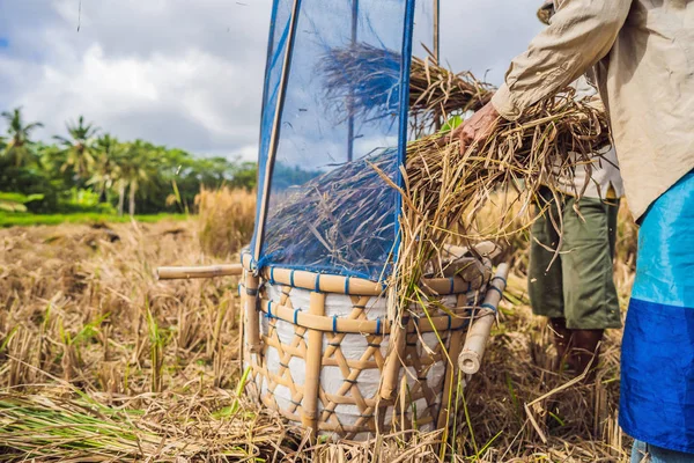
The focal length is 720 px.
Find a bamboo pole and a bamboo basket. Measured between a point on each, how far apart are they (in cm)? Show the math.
Bamboo pole: at (314, 367), depth ≈ 208.6 cm
Bamboo basket: at (357, 347), depth ≈ 208.3 cm
Gap across the image ≈ 14.1 cm
Depth gap = 208.6 - 208.3 = 0.3 cm
Straight-line distance = √(gap across the image² + depth gap²) = √(14.1² + 0.3²) = 14.1 cm
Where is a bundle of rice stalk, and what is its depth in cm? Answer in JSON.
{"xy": [429, 191], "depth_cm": 204.4}
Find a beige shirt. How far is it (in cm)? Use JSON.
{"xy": [597, 163], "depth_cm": 260.5}
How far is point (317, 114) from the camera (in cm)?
216.2
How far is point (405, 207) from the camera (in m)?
2.026
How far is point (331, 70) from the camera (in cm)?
214.6
